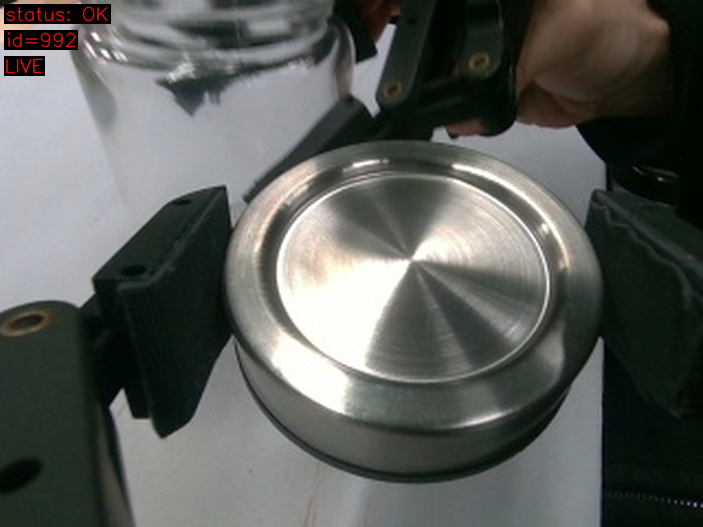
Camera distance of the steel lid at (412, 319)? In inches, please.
3.4

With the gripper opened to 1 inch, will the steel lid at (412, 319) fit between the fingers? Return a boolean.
False

